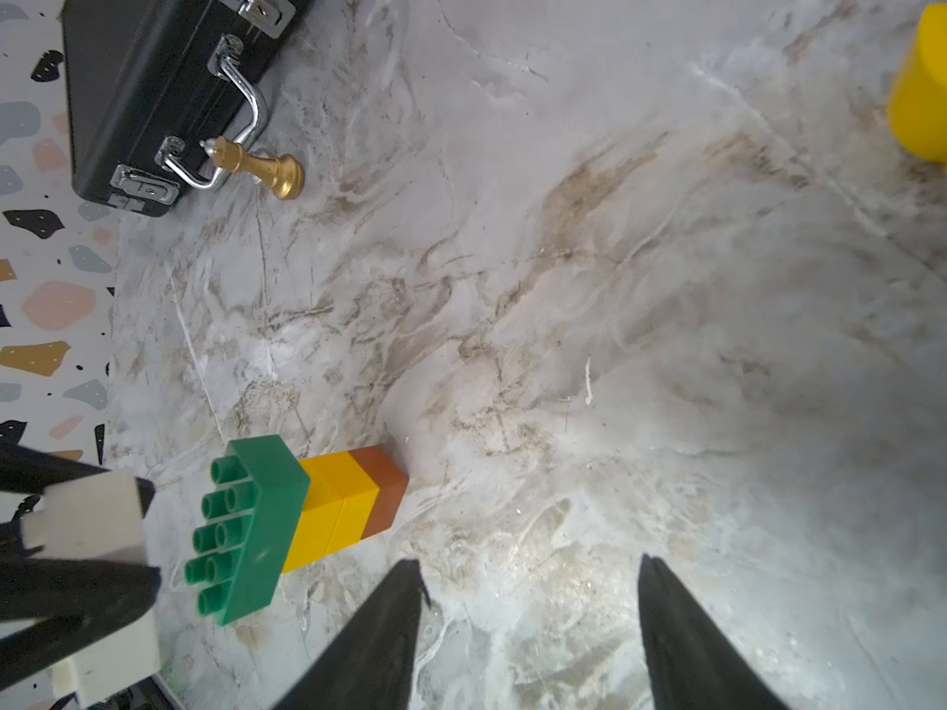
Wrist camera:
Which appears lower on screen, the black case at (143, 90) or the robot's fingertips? the robot's fingertips
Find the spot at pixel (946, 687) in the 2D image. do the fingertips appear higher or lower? higher
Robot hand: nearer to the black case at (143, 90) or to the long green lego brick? the long green lego brick
